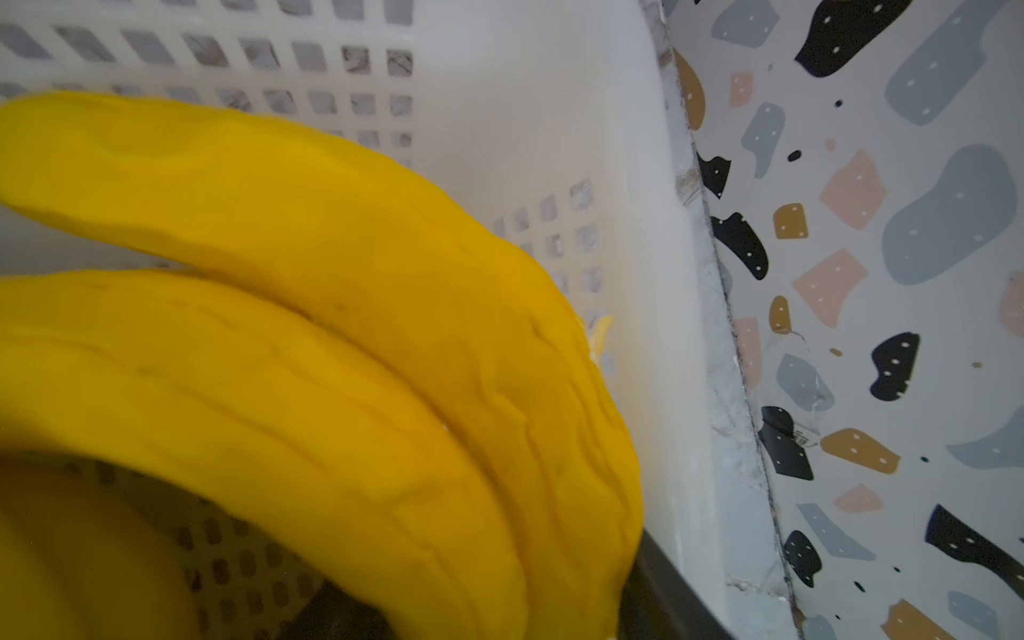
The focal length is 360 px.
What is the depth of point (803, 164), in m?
0.212
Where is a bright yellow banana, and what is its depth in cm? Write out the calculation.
Position in the image: (247, 196)
Opposite edges: (104, 96), (639, 537)
Span in the image = sqrt((639 - 104)^2 + (537 - 96)^2) = 693 px
True span ≈ 12.9 cm
Depth = focal length * true span / span in the image = 360 * 12.9 / 693 = 6.7 cm
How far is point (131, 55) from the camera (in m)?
0.076
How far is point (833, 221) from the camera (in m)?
0.207
